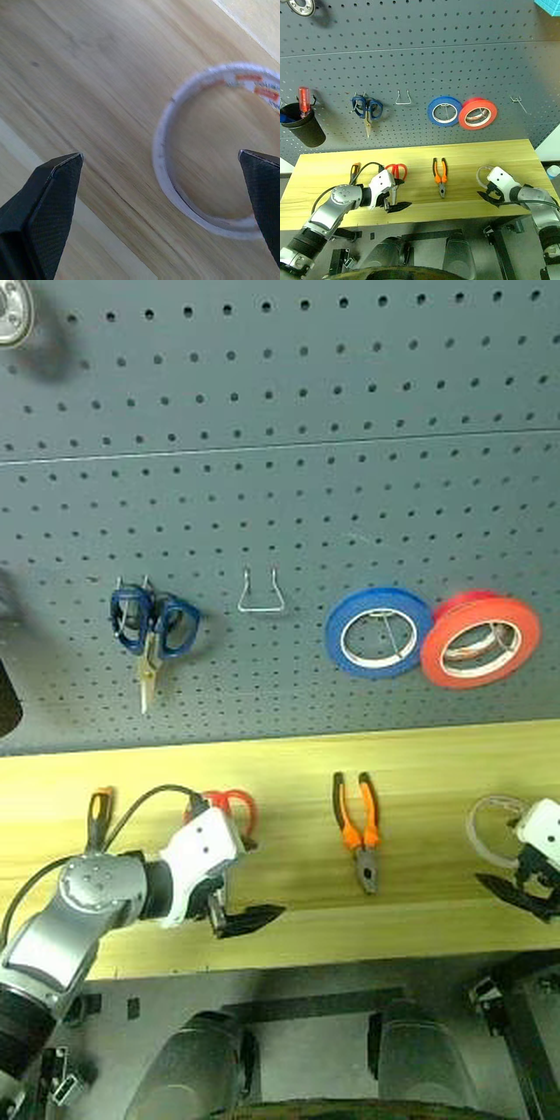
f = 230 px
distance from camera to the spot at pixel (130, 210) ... 121 mm
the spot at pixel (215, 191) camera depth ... 124 mm
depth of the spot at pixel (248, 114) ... 133 mm
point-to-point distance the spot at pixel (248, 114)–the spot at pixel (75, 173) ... 101 mm
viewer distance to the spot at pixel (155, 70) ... 131 mm
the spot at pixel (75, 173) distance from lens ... 95 mm
